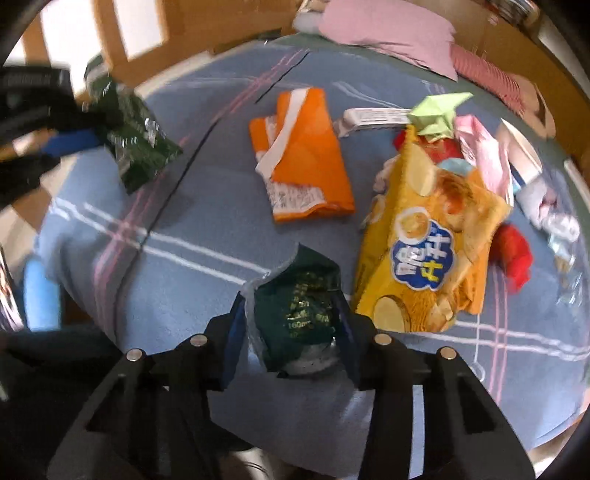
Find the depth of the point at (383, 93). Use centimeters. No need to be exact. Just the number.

33

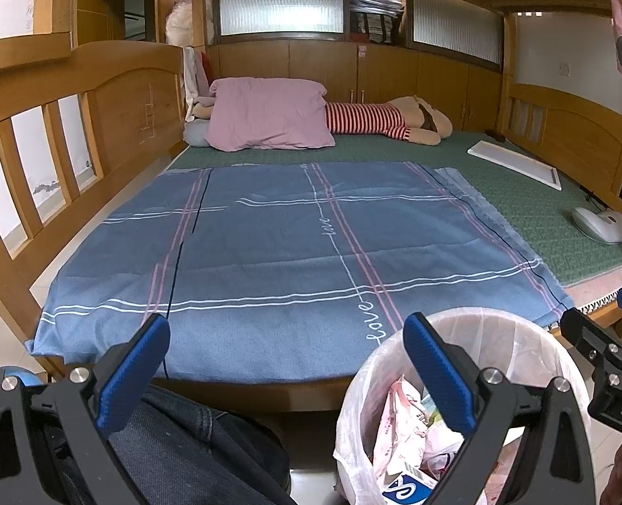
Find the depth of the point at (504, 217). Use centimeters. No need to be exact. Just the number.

65

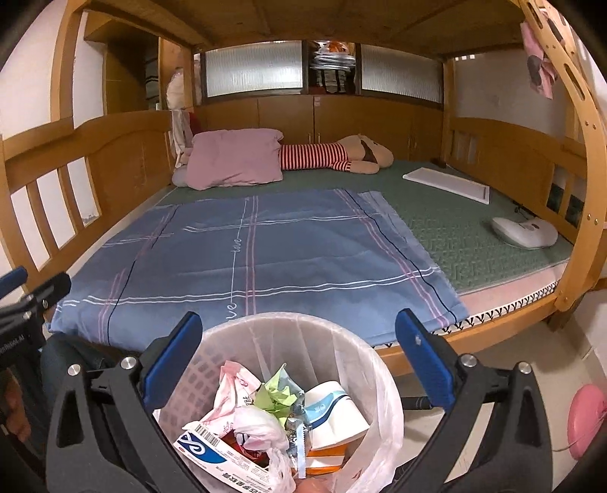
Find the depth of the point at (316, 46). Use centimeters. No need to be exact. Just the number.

134

